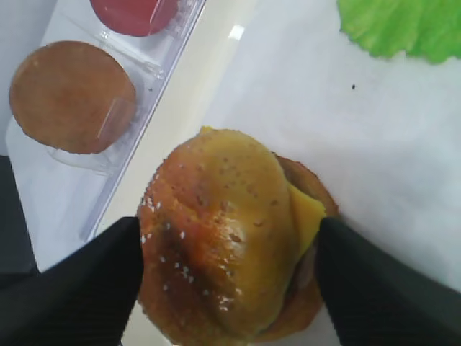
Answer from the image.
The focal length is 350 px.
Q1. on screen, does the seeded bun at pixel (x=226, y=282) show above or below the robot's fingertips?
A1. Below.

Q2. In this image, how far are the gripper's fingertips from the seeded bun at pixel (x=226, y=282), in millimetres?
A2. 16mm.

